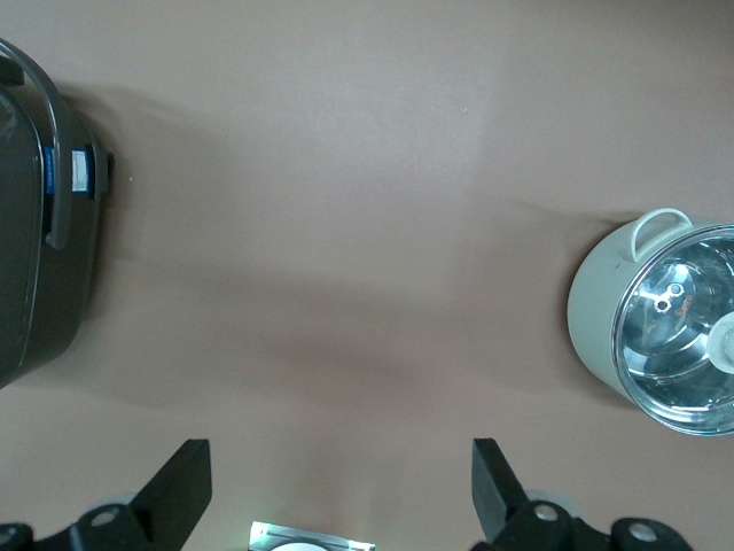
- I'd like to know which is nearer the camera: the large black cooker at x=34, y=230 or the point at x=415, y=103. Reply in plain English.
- Looking at the large black cooker at x=34, y=230 and the point at x=415, y=103, what sits nearer the lens is the large black cooker at x=34, y=230.
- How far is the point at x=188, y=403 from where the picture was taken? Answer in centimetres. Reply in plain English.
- The range from the camera to the point at x=188, y=403 is 63.9 centimetres.
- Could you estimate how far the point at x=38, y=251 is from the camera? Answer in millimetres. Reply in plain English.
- The point at x=38, y=251 lies at roughly 450 millimetres from the camera.
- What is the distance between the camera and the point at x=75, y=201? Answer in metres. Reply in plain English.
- The camera is separated from the point at x=75, y=201 by 0.487 metres.
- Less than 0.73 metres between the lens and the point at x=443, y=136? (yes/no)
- Yes
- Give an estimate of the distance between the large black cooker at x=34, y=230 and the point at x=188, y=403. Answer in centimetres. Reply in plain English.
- The distance of the large black cooker at x=34, y=230 from the point at x=188, y=403 is about 31.0 centimetres.
